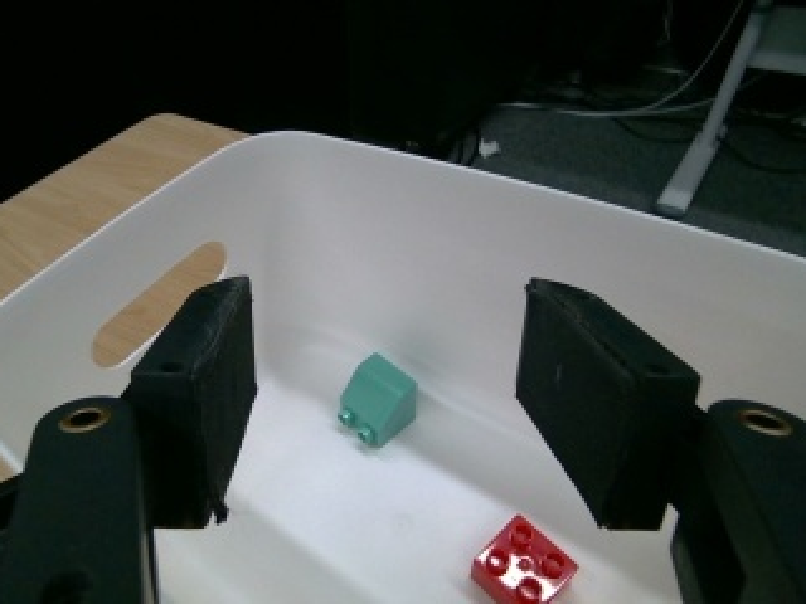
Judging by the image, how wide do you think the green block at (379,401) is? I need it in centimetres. 4.0 cm
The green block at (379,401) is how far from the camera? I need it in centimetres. 28.9 cm
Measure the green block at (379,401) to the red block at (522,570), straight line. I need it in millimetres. 102 mm
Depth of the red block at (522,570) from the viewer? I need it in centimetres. 22.9 cm
